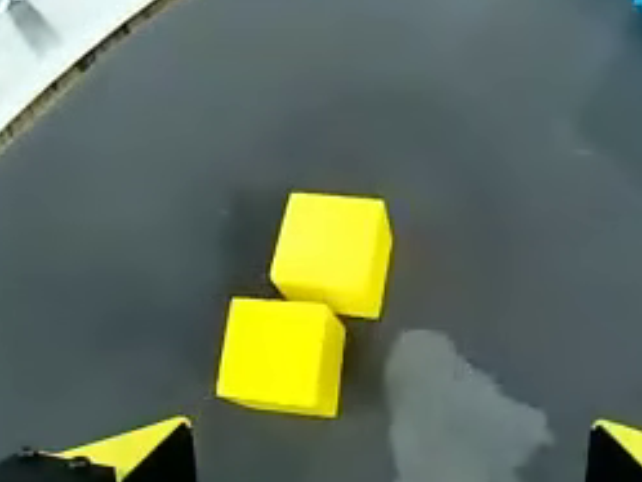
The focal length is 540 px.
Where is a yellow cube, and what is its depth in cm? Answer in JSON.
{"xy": [331, 256], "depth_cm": 16.1}
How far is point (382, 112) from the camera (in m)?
0.22
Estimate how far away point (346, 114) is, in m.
0.22
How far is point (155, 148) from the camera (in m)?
0.23
